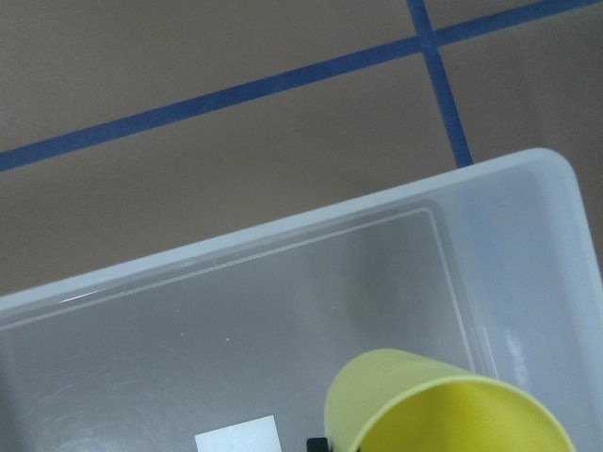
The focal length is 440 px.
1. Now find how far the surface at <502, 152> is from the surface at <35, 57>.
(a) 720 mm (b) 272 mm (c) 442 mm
b
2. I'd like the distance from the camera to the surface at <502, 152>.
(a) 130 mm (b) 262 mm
b
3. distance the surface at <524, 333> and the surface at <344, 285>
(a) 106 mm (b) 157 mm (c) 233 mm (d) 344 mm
a
